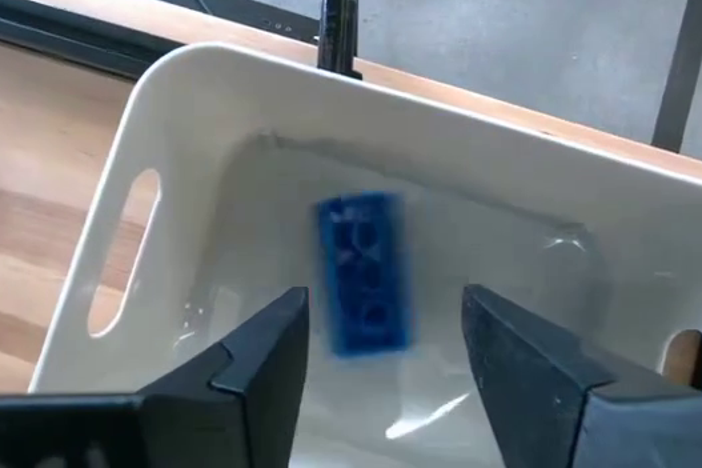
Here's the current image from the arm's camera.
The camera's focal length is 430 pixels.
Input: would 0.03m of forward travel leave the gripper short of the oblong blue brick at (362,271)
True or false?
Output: True.
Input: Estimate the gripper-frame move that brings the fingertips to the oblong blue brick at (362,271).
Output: Left: 0.005m, down: 0.030m, forward: 0.081m.
